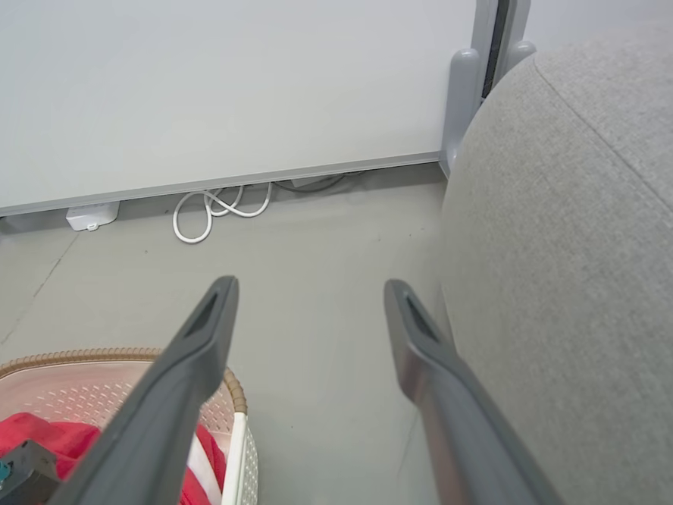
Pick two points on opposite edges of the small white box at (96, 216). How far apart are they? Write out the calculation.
Real size ≈ 9.6 cm
Opposite edges: (68, 220), (117, 214)
Size in the image = √((117 − 68)² + (220 − 214)²) = 49 px
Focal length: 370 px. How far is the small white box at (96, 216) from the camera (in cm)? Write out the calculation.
Distance = focal length × real size / size in the image = 370 × 9.6 / 49 = 72.5 cm
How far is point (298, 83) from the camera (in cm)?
55.2
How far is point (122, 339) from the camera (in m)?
0.556
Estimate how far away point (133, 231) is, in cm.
73.0
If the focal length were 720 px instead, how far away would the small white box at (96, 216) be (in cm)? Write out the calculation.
Distance = focal length × real size / size in the image = 720 × 9.6 / 49 = 141.1 cm
